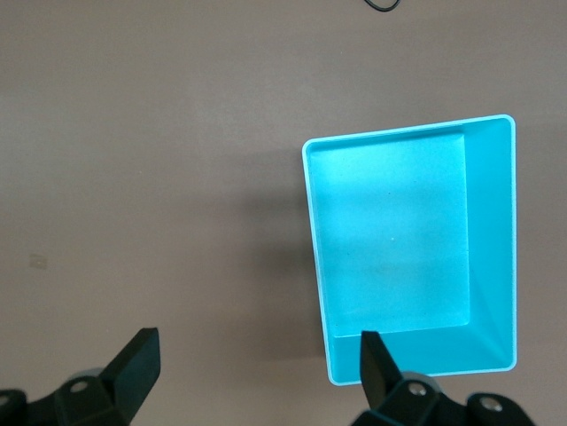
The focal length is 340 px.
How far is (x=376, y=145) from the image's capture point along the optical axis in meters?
0.484

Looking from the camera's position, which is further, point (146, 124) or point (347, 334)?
point (347, 334)

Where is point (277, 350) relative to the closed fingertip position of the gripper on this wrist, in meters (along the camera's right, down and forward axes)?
(-0.002, 0.158, 0.385)

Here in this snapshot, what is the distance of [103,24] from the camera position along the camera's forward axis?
18.68 inches

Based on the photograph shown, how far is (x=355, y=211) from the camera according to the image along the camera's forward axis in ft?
1.652

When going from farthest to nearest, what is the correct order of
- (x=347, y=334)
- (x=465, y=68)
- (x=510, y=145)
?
(x=347, y=334) → (x=465, y=68) → (x=510, y=145)

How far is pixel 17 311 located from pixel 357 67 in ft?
2.147

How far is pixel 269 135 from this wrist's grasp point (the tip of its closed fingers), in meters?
0.370

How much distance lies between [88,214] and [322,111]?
1.263 feet

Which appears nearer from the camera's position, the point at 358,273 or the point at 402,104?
the point at 402,104

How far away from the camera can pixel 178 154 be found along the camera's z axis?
502mm

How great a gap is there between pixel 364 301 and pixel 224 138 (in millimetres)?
322

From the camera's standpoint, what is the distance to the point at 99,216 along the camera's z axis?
1.715ft

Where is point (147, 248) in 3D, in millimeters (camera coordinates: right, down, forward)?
(-214, 53, 528)

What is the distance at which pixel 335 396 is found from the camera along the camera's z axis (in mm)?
559

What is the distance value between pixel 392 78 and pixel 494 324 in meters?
0.363

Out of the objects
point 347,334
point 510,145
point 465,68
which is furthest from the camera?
point 347,334

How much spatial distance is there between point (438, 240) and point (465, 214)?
5.4cm

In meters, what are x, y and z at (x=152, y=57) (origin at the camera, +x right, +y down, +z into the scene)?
(-0.187, -0.221, 0.479)

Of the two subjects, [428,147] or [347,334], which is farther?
[347,334]

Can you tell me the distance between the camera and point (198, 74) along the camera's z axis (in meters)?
0.481

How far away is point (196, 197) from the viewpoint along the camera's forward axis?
1.677ft

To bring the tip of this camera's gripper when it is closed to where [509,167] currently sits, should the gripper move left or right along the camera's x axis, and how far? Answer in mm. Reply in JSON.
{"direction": "right", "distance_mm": 269}

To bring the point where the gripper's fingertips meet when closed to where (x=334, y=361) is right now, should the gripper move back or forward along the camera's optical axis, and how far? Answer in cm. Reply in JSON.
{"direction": "forward", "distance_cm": 31.5}

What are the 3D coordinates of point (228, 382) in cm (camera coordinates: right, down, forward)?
(-9.5, 27.6, 56.3)

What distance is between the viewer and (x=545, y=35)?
0.453 metres

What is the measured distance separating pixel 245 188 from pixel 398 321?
31.1 cm
